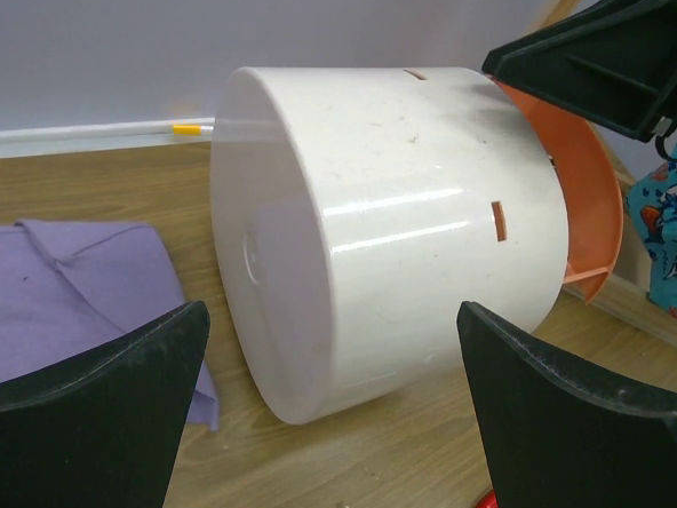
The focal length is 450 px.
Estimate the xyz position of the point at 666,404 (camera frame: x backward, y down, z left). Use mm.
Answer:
(-65, 23, -49)

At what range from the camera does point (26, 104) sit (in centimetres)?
43.0

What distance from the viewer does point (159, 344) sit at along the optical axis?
113 mm

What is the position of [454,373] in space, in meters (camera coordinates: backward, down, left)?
(-0.472, 0.127, -0.124)

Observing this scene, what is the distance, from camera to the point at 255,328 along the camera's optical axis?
337 mm

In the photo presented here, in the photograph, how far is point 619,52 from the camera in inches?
8.70

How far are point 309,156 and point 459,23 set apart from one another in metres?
0.477

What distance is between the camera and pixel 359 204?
0.697ft

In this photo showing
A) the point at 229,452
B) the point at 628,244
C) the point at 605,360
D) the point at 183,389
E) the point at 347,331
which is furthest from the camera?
the point at 628,244

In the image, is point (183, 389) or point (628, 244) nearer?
point (183, 389)

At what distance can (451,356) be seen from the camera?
0.270 metres

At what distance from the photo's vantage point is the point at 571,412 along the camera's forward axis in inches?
2.92

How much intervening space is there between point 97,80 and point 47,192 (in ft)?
0.389

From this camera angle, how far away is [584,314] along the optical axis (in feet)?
1.914

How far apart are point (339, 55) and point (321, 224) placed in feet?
1.325

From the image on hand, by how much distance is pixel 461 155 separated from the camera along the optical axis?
24.9 cm

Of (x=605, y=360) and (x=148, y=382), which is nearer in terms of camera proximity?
(x=148, y=382)

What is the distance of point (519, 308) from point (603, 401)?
214 mm

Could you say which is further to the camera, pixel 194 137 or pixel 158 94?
pixel 194 137

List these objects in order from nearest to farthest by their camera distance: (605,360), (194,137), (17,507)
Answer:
1. (17,507)
2. (194,137)
3. (605,360)

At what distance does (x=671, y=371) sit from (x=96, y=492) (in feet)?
2.343

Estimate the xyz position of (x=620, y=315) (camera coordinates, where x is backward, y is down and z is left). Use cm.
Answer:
(-59.4, 8.3, -38.4)

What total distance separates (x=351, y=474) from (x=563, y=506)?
0.344 metres
